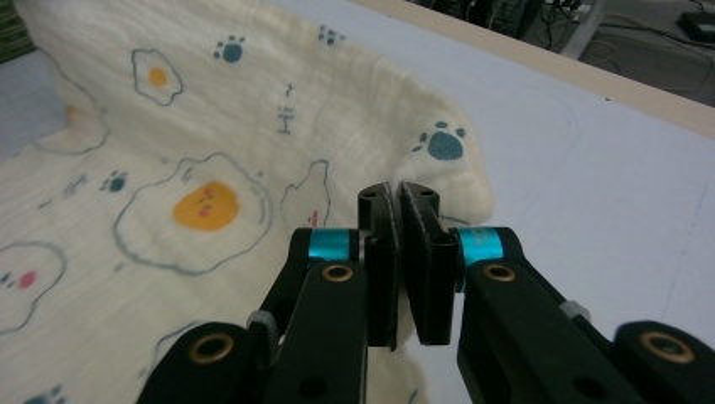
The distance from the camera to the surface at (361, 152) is 167 millimeters.
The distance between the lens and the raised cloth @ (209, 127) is 206 millimeters.
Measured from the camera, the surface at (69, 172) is 224 millimeters away.
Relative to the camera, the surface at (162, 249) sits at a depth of 188 millimeters.
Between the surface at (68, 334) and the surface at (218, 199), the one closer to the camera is the surface at (68, 334).
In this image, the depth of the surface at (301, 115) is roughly 180 millimeters.
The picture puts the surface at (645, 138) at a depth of 234 millimeters.
